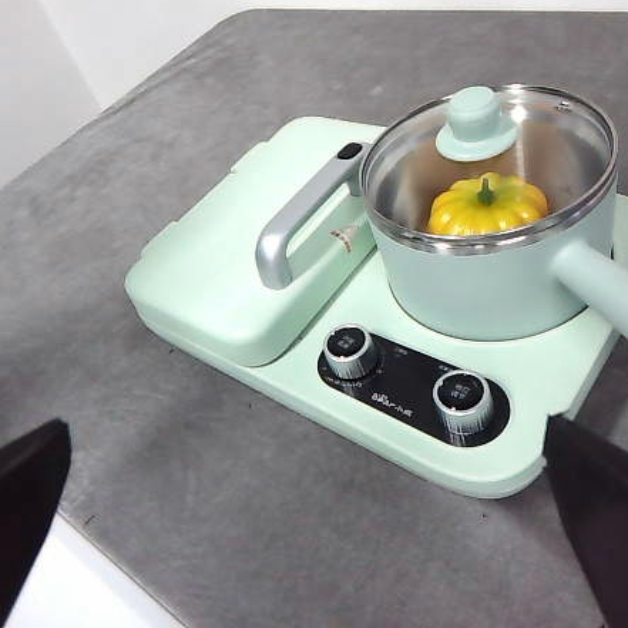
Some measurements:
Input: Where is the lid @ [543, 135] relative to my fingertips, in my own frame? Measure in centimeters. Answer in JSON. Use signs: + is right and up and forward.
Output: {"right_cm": 15.6, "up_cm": 0.9, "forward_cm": 32.7}
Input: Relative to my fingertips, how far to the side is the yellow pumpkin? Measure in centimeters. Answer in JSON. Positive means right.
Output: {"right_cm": 12.6}
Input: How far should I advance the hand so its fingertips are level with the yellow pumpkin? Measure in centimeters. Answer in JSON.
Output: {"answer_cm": 31.5}
